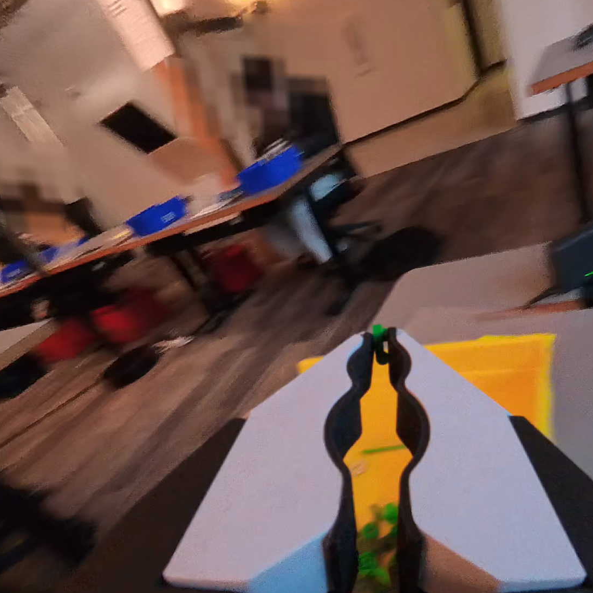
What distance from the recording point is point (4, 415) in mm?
3638

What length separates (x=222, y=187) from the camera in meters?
2.434

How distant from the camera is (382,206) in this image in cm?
389.0

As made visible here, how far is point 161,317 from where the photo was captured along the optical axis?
3.886 m

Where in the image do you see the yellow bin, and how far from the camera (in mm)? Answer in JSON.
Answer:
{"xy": [500, 377], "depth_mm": 288}

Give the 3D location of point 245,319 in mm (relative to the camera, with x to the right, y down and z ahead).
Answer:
(-296, 180, 3038)

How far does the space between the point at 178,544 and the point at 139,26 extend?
368.6 cm

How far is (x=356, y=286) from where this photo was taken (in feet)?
8.651

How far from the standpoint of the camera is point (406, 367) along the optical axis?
0.356 ft

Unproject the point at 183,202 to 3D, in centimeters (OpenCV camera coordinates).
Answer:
(-58.4, -49.0, 277.8)

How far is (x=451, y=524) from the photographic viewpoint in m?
0.063

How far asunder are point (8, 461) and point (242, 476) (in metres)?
3.358

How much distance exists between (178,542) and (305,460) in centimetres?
2.5

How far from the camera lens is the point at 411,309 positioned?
0.587 m
